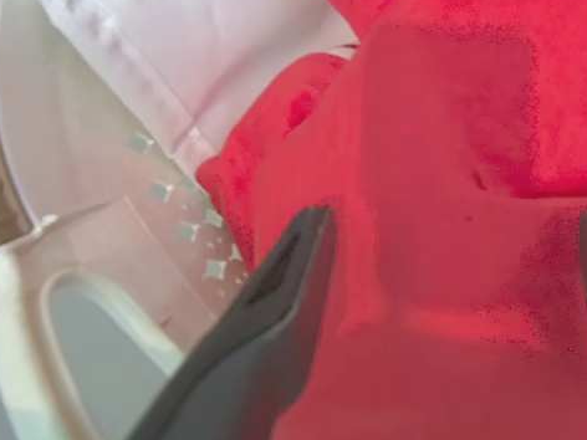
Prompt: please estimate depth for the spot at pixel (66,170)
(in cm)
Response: 16.1

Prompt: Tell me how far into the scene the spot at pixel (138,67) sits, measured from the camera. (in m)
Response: 0.178

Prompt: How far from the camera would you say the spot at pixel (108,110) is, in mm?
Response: 175

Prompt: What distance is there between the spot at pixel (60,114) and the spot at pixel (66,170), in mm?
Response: 14

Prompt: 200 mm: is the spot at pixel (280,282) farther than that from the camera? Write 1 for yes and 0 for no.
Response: 0

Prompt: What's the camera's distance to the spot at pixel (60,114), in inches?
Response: 6.4

